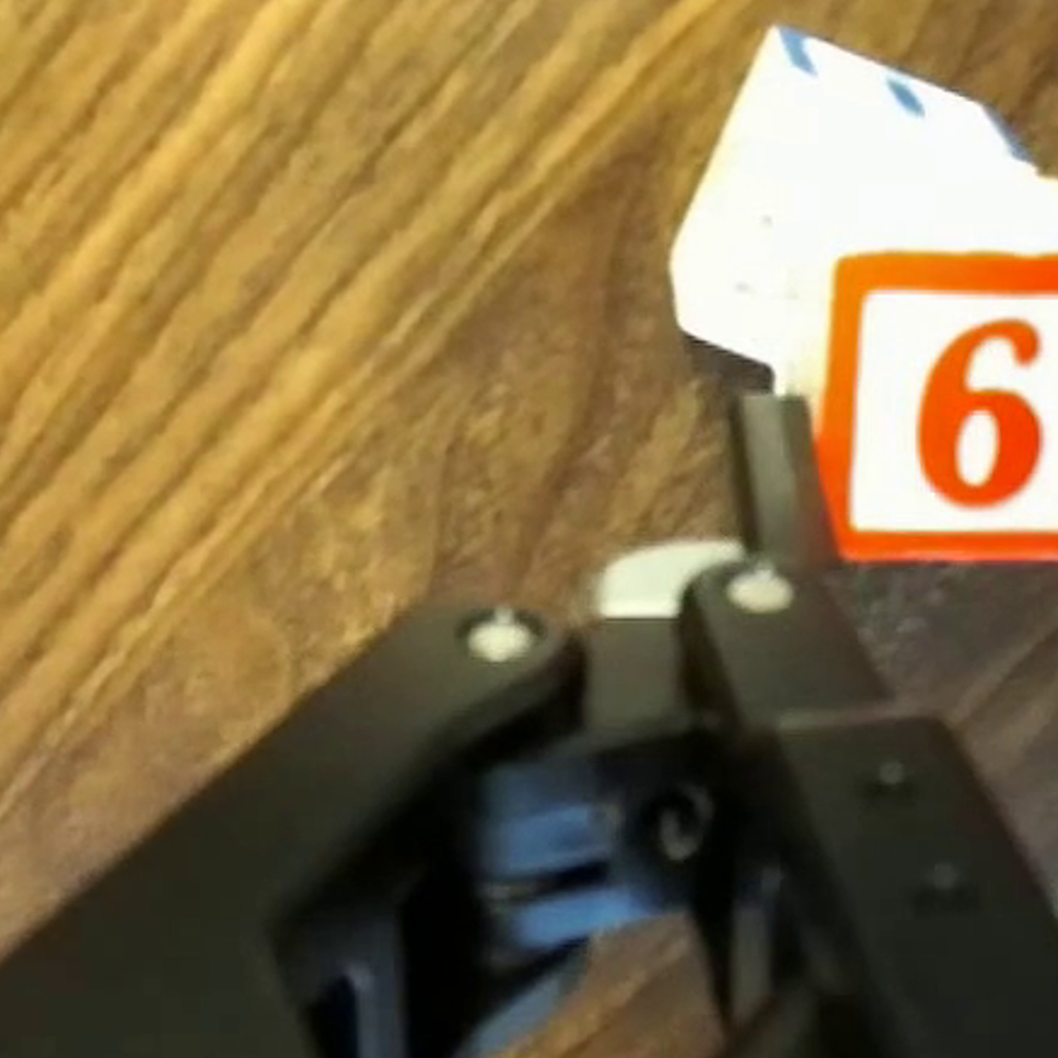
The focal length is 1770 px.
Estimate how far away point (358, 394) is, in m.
0.228
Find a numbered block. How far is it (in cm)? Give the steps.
Location: (984, 375)
Endpoints: (985, 254), (985, 559)
Span in the image = 559 - 254 = 305 px
Physical span ≈ 2.9 cm
Depth = focal length · physical span / span in the image = 1770 · 2.9 / 305 = 16.8 cm
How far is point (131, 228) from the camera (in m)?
0.221
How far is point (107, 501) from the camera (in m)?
0.233
